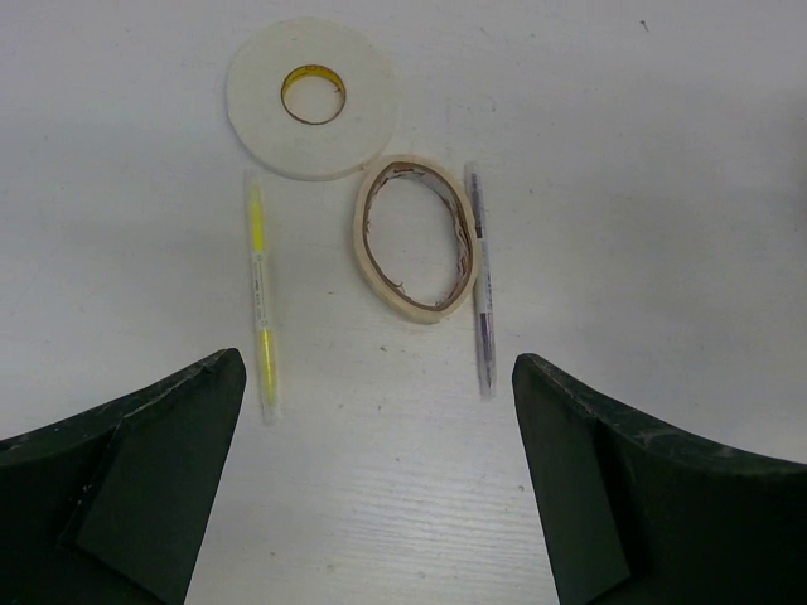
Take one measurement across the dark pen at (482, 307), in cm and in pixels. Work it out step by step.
True size ≈ 15.4 cm
Edge pixels: (473, 164), (489, 398)
Apparent size = √((489 - 473)² + (398 - 164)²) = 235 px
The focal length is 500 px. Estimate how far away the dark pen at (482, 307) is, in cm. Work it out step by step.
Depth = focal length · true size / apparent size = 500 · 15.4 / 235 = 32.8 cm
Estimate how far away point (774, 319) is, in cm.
34.4
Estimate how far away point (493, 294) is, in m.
0.320
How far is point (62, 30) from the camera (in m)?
0.309
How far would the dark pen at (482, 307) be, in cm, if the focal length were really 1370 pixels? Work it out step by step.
Depth = focal length · true size / apparent size = 1370 · 15.4 / 235 = 89.8 cm
